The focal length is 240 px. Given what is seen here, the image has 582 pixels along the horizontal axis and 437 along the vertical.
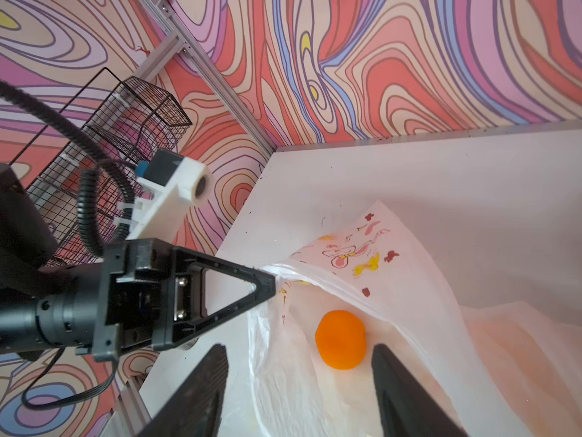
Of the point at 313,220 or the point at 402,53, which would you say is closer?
the point at 402,53

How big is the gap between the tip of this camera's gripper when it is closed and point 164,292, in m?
0.127

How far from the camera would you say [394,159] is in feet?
1.690

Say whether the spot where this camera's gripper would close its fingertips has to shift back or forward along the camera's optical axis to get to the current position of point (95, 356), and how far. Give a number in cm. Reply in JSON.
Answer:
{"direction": "forward", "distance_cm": 5.0}

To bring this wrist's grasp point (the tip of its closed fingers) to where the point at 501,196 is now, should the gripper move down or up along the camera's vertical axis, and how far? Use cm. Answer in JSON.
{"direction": "up", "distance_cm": 8.2}

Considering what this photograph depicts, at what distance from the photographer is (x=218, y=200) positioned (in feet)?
2.493

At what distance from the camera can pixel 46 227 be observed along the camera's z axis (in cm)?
17.9

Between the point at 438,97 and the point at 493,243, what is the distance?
0.279 meters

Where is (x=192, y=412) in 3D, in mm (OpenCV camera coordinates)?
(-26, 47, 65)

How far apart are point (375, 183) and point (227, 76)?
19.86 inches

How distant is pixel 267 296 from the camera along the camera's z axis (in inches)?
7.57

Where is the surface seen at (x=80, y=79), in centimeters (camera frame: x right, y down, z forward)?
(-43.4, -26.9, 51.7)

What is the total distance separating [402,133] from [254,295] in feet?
1.729

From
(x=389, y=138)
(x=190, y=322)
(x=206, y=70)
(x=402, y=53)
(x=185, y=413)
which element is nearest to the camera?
(x=185, y=413)

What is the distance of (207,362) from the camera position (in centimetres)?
8.1

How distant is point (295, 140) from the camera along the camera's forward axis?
779mm

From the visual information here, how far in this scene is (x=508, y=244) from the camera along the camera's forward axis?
0.325 m

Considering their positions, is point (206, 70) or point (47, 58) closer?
point (47, 58)

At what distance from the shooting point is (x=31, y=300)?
0.178 metres

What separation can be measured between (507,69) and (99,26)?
2.562ft

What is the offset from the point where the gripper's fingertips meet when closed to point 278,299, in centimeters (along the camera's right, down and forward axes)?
(-1.4, 1.4, 11.5)

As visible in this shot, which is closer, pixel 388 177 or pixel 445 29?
pixel 445 29

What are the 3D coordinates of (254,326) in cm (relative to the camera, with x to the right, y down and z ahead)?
(-2.9, 8.0, 19.7)

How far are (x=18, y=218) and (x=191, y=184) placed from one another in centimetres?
10.5

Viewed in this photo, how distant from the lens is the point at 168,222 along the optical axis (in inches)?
8.25

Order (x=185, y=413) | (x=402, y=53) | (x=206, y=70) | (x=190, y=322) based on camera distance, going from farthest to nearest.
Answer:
(x=206, y=70) → (x=402, y=53) → (x=190, y=322) → (x=185, y=413)

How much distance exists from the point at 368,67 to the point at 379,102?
0.075m
